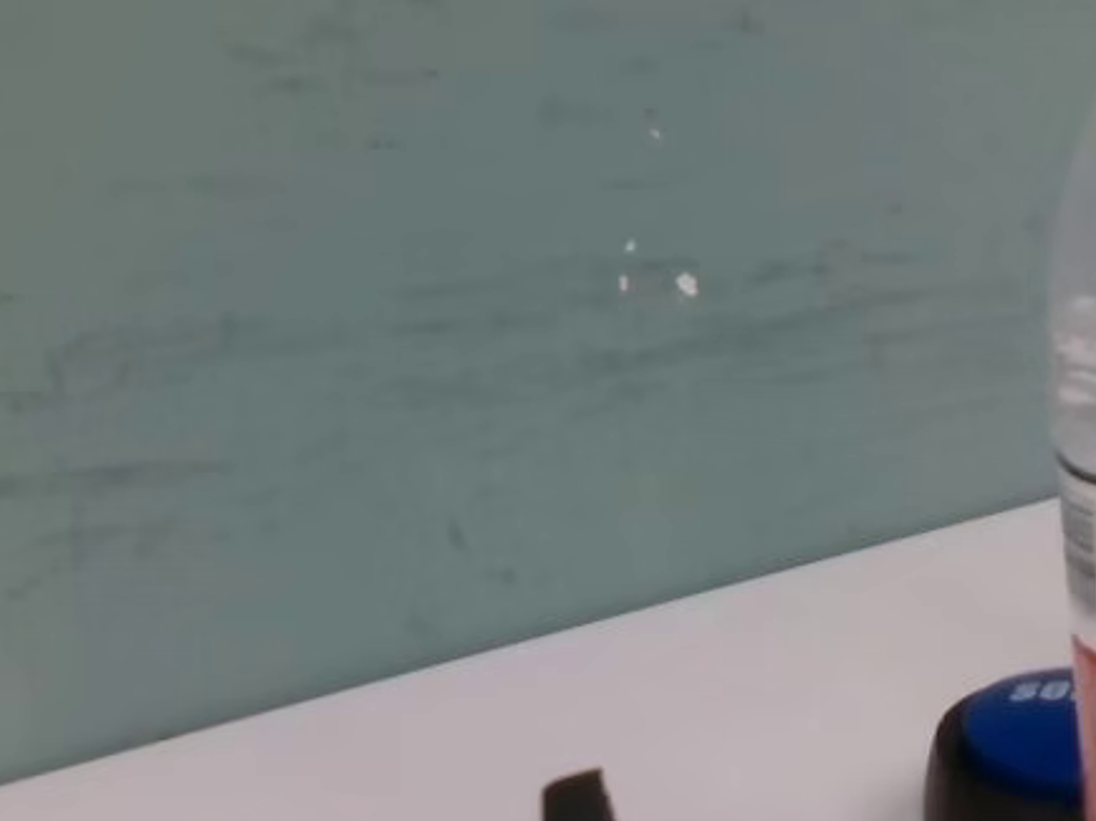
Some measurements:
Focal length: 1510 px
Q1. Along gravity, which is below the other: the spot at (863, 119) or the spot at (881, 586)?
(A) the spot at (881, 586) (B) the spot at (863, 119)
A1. A

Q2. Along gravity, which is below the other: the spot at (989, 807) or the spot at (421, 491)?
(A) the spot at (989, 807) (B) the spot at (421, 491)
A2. A

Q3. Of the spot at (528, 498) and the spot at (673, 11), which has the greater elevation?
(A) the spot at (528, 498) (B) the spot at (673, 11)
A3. B

